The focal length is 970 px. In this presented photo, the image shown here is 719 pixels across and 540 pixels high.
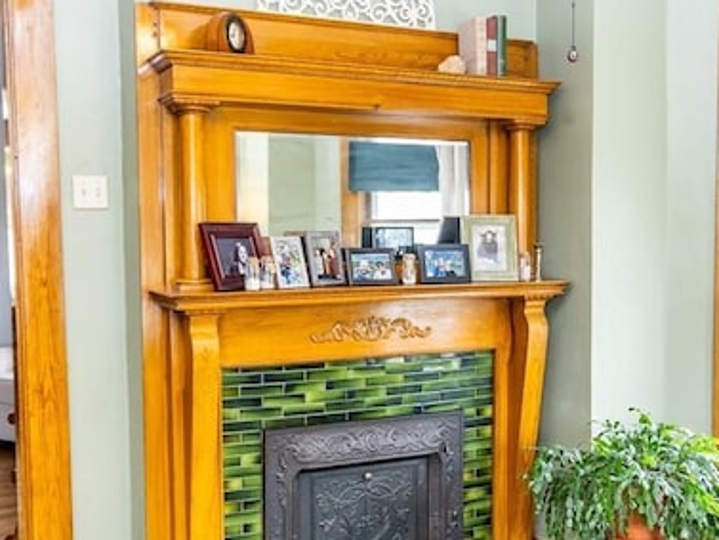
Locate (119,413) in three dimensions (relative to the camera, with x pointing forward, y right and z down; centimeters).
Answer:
(304, -74, 44)

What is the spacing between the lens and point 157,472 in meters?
2.88

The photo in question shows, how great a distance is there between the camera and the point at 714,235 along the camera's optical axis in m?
3.21

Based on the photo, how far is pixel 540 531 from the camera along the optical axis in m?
3.35

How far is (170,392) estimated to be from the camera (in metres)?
2.83

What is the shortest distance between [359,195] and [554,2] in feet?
3.10

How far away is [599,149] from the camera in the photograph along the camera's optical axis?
306 cm

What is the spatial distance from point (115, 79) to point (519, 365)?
1.56 metres

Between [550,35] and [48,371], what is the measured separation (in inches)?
76.6

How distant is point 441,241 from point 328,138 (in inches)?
19.5

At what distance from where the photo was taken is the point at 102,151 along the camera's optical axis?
9.81ft

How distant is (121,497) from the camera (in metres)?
3.06

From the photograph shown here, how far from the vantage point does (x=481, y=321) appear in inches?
127

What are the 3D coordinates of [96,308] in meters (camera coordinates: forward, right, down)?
(3.01, -0.80, 0.12)

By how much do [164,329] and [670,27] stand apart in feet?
6.24

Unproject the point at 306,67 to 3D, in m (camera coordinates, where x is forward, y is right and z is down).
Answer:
(2.84, -0.15, -0.58)

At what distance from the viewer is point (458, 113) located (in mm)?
3078

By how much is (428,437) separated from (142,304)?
3.30ft
